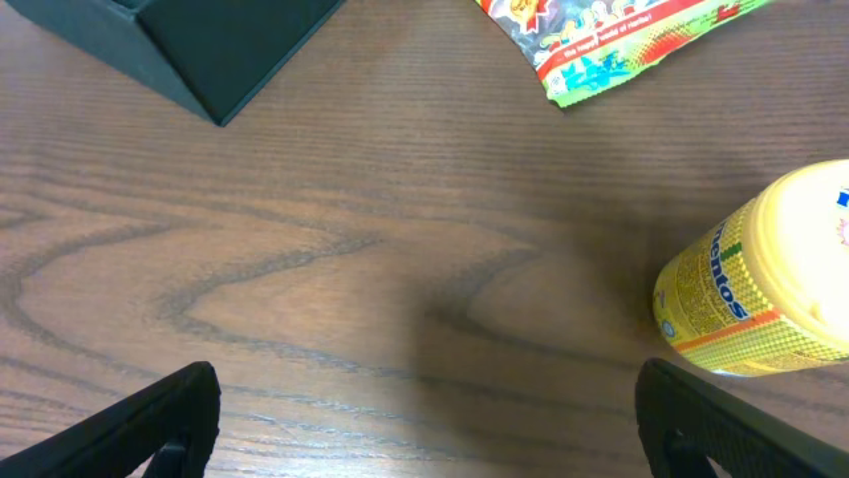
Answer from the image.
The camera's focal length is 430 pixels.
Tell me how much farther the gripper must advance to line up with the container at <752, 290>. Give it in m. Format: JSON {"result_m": 0.040}
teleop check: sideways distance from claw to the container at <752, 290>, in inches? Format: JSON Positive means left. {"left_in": -4.0}
